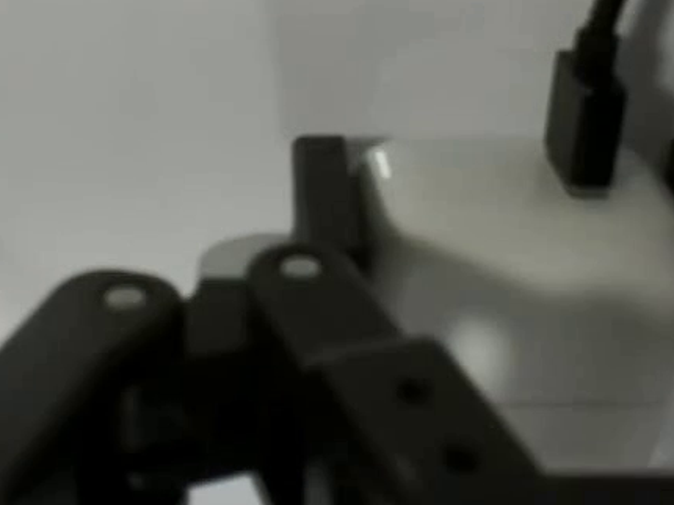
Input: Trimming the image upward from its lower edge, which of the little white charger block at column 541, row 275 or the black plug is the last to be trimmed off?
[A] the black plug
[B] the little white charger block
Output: [A]
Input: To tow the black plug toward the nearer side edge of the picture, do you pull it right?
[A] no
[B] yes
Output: [B]
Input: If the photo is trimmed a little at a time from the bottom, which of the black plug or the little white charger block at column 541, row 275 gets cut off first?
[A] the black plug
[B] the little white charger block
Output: [B]
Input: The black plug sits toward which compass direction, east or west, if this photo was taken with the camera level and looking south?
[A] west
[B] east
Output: [A]
